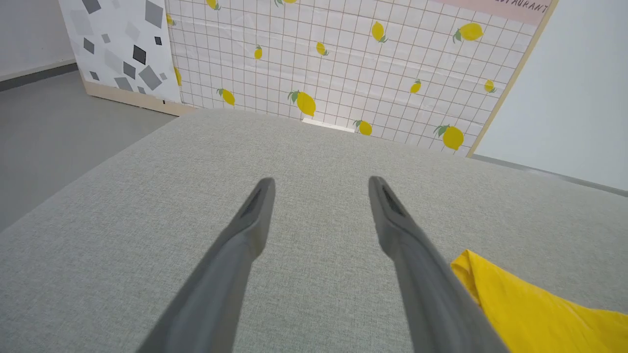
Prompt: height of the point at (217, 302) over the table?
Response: It's 14.0 centimeters up.

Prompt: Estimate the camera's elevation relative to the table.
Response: It's 20.6 centimeters up.

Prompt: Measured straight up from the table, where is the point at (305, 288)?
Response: It's 0.0 centimeters up.

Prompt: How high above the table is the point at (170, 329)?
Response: Its height is 14.3 centimeters.

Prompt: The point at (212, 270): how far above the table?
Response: Its height is 14.0 centimeters.

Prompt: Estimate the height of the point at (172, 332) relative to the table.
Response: Its height is 14.3 centimeters.

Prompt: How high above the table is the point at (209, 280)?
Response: It's 14.1 centimeters up.

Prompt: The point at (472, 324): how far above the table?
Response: Its height is 15.1 centimeters.

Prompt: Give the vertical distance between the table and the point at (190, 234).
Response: It's 0.0 centimeters up.

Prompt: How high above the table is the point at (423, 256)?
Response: Its height is 14.8 centimeters.

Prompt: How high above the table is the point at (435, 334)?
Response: Its height is 14.7 centimeters.

